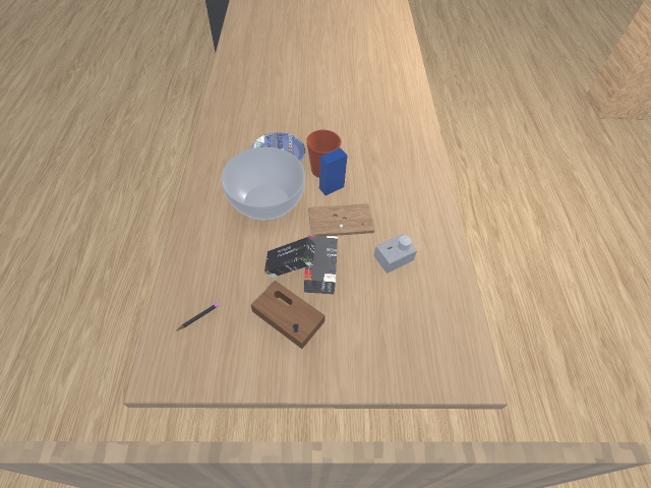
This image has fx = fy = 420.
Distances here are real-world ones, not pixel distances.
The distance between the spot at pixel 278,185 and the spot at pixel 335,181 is 138 millimetres.
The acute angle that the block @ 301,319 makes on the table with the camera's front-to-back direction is 56°.
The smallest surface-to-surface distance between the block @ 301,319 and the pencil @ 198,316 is 64 millimetres.
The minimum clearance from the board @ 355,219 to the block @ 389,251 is 51 millimetres.
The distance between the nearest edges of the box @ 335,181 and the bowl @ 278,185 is 41 millimetres.
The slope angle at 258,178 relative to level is 48°.
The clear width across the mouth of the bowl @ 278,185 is 175 millimetres.
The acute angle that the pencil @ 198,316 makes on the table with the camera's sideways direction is 39°.
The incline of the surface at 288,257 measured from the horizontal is 36°.
